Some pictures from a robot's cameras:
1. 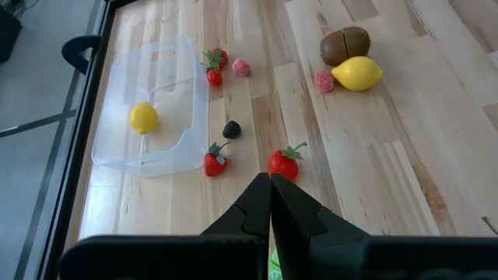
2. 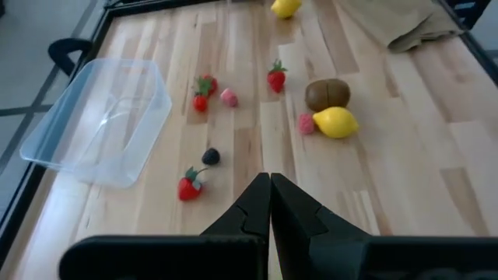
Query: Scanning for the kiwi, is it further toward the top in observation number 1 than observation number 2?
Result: yes
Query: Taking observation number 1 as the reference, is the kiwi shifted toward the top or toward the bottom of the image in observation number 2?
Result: toward the bottom
